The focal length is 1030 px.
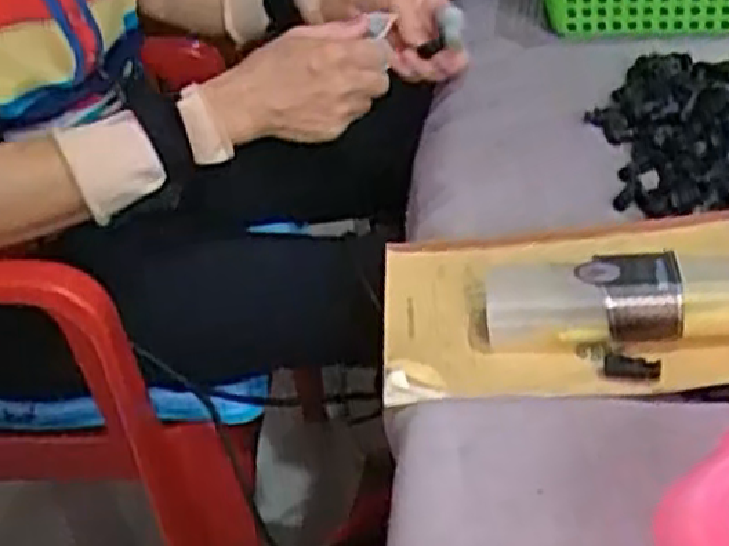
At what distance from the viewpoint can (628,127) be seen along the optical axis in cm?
72.1

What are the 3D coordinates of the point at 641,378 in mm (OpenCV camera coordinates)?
(135, 51, 498)

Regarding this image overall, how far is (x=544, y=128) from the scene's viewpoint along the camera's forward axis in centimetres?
74.8

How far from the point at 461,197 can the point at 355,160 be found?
179mm

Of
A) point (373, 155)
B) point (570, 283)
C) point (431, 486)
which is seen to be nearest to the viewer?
point (431, 486)

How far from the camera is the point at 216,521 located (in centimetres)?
84.2

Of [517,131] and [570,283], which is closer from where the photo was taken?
[570,283]

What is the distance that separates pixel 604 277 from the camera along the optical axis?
0.520 m

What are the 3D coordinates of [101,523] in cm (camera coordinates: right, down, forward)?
(-21.3, 20.3, 86.4)

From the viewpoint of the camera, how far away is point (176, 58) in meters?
1.015

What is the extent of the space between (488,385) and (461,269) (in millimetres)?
104

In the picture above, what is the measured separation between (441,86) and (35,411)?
415mm

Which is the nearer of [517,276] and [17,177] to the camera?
[517,276]

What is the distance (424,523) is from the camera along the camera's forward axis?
0.426 m

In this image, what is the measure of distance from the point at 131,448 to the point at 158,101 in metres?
0.283

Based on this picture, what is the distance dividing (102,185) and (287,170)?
0.519 feet

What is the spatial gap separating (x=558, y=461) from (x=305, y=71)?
37.5 centimetres

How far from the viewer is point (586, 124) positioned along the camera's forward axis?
0.741 meters

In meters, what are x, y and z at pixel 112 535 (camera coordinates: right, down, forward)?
(-0.204, 0.213, 0.864)

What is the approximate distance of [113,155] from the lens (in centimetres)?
71.3

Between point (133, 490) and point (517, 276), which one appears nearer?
point (517, 276)

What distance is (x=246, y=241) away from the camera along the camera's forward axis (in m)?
0.844

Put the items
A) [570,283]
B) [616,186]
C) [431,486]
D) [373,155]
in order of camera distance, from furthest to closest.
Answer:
[373,155], [616,186], [570,283], [431,486]
